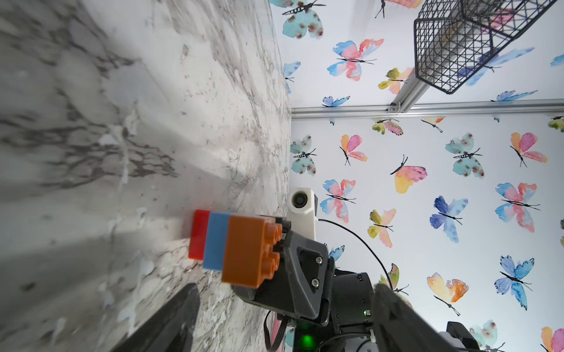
Would the square orange brick near (248, 251) lead if the square orange brick near (248, 251) and the square red brick near (199, 235) got reeled in toward the camera together?
Answer: yes
Of the square orange brick near (248, 251) and the square red brick near (199, 235), is the square orange brick near (248, 251) the one that isn't nearer the camera?
Answer: no
